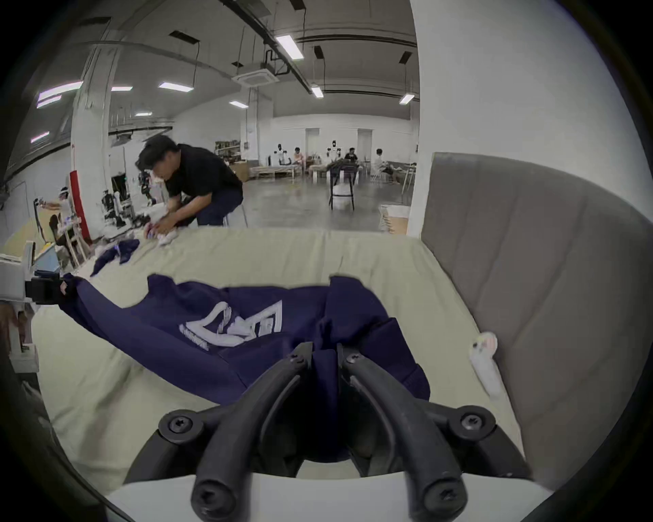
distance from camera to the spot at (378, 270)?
56.7 cm
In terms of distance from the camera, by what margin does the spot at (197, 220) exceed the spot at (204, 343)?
72.8 cm
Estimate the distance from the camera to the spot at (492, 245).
31.1 cm
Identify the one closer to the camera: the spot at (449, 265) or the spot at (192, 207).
the spot at (449, 265)
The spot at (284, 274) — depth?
54.3 cm
